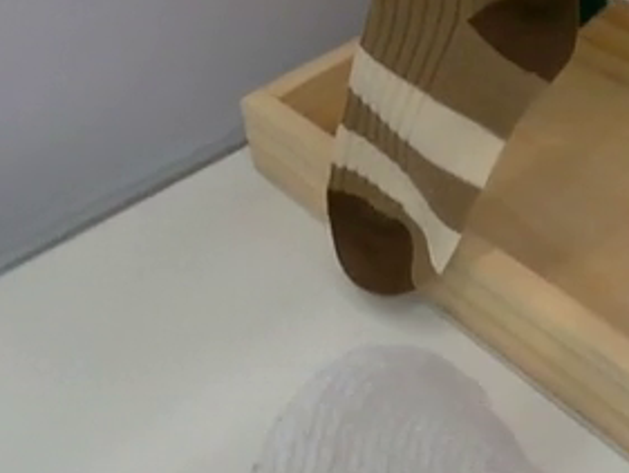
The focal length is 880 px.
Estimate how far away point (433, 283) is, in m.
0.44
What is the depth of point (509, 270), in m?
0.40
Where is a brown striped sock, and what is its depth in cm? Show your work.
Position in the image: (468, 36)
Edge pixels: (363, 33), (573, 46)
Apparent size = √((573 - 363)² + (46 - 33)²) = 210 px
True size ≈ 8.1 cm
Depth = focal length × true size / apparent size = 880 × 8.1 / 210 = 33.9 cm
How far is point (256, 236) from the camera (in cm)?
50.4
